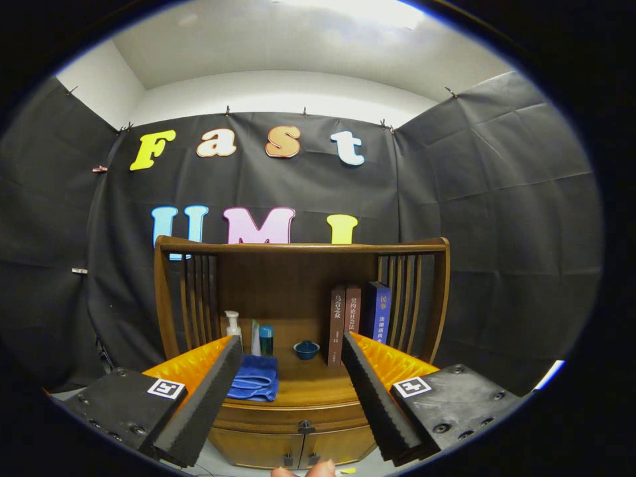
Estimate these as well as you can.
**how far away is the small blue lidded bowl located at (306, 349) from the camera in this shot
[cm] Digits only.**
53.9

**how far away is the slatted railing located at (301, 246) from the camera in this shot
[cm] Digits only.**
33.5

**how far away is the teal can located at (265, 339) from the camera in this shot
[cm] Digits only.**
50.2

